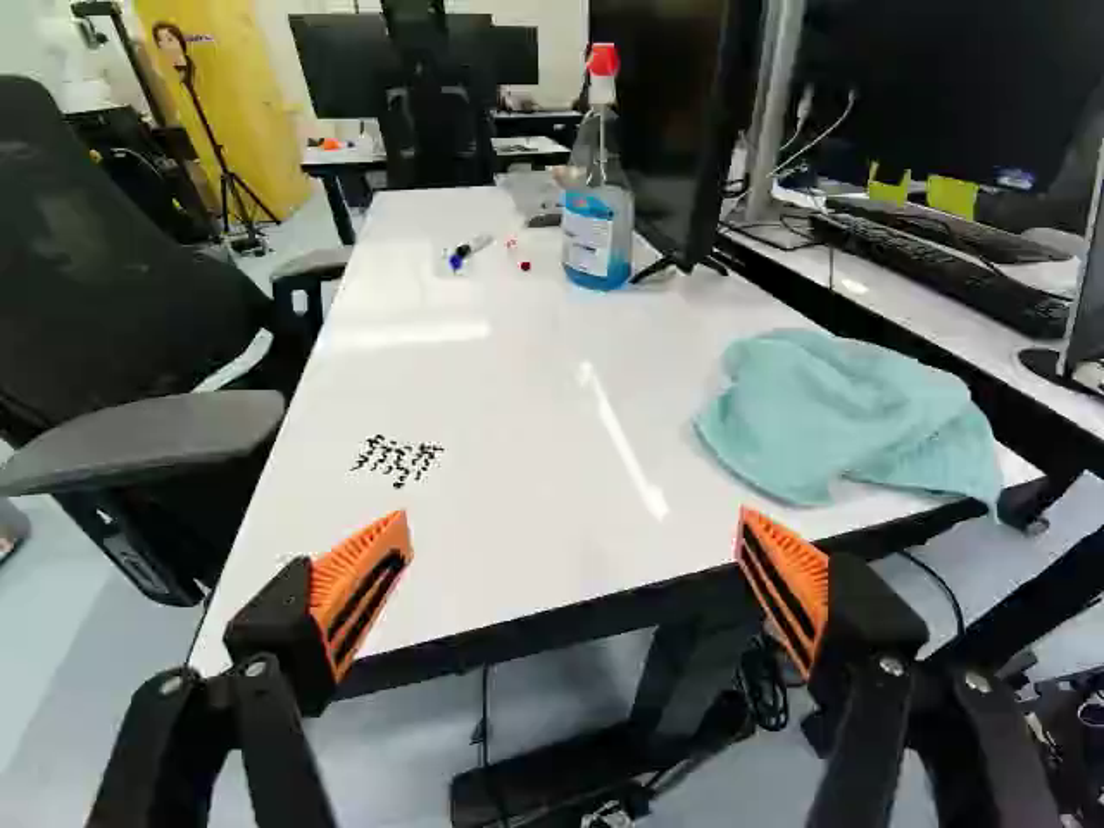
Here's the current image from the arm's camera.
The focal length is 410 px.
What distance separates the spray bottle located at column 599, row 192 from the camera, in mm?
Looks like 527 millimetres.
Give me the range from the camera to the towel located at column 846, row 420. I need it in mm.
Close to 327 millimetres.
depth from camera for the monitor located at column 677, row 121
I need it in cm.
It's roughly 49.6 centimetres from the lens.
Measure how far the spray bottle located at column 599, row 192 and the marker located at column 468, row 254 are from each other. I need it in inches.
They're about 10.6 inches apart.
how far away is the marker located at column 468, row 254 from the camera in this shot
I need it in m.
It's roughly 0.695 metres from the lens.
